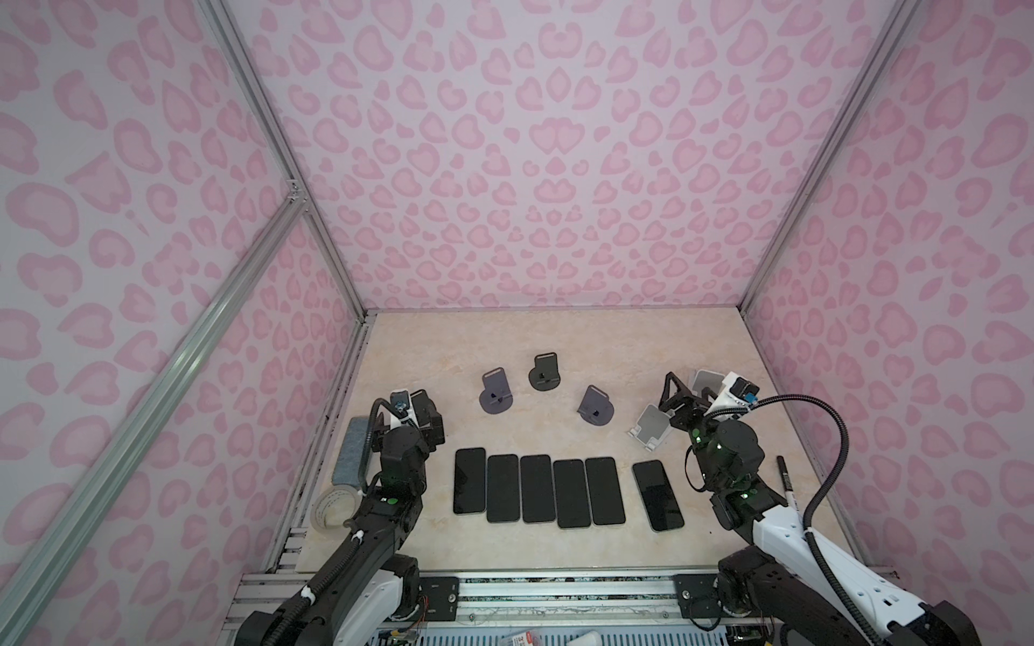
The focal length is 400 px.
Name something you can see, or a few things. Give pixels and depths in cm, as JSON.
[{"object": "centre round black stand", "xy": [544, 376], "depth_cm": 102.3}, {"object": "back left round stand", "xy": [496, 397], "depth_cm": 97.6}]
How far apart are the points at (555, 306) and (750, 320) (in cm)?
61.6
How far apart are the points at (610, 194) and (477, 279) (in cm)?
43.8
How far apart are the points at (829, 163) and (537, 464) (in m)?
0.937
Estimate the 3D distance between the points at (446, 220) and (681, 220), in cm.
60.6
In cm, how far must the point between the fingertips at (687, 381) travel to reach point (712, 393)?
5.4
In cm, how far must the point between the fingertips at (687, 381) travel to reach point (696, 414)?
10.6
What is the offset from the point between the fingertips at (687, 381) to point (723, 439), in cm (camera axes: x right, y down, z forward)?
-2.3, 6.7, -19.8
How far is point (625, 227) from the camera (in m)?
1.065
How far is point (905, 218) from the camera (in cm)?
74.9
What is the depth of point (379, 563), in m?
0.564
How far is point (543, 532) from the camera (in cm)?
82.6
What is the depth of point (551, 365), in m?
0.999
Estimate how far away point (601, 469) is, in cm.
90.1
